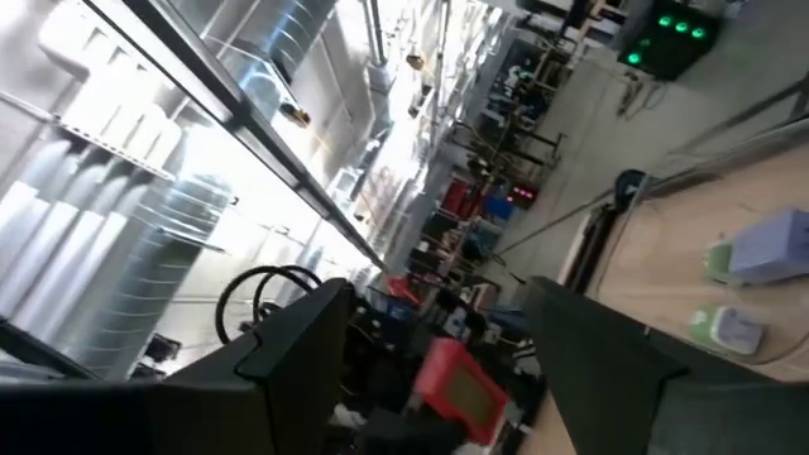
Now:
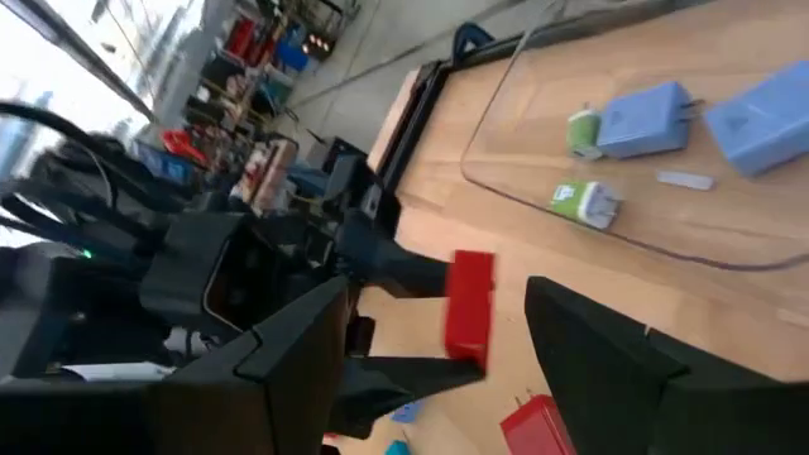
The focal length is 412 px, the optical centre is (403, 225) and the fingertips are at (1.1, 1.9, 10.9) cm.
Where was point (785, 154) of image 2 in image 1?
out of view
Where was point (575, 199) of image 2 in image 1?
[708, 323]
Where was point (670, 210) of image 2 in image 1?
out of view
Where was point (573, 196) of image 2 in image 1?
[706, 320]
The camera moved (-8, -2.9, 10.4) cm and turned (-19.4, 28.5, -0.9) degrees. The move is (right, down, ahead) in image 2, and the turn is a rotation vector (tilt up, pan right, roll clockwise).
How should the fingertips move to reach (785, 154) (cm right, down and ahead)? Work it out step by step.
Same point in image 1: out of view, so can't triangulate
Estimated depth: about 24.3 cm
Right of the camera: about 22.8 cm
Down from the camera: about -4.2 cm
From the fingertips = (right, down, depth) - fingertips = (22.8, -4.2, 24.3) - (1.1, 1.9, 10.9) = (21.7, -6.1, 13.4) cm
Is that point where the fingertips would close? no
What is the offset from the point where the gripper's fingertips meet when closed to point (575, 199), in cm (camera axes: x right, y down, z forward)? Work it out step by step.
Same point in image 1: (708, 323)
Lens distortion: small
With the camera's turn undone = (708, 323) rotated by (19.4, -28.5, 0.9) degrees = (457, 176)
Disparity in x = 457 - 575 = -118 px
Pixels from centre = 457 - 403 = 54 px
Depth = (focal length * move right - pixels from centre * move ahead) / disparity = (412 * (-8) - 54 * 10.4) / (-118) = (-3296 - 561.6) / (-118) = -3857.6 / (-118) = 32.7 cm
Right of the camera: about 13.8 cm
Down from the camera: about -2.1 cm
From the fingertips = (right, down, depth) - fingertips = (13.8, -2.1, 32.7) - (1.1, 1.9, 10.9) = (12.7, -4.0, 21.8) cm
Is that point where the fingertips would close? no
